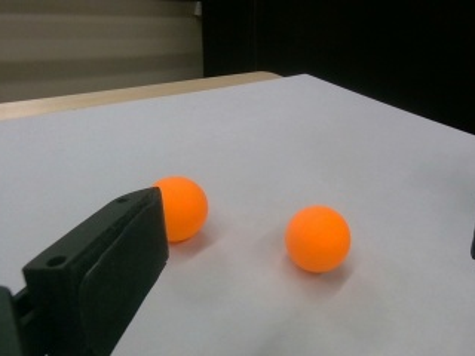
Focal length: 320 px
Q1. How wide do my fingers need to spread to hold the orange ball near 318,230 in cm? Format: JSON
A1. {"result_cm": 3.7}

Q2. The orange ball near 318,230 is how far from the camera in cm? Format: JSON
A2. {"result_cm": 18.3}

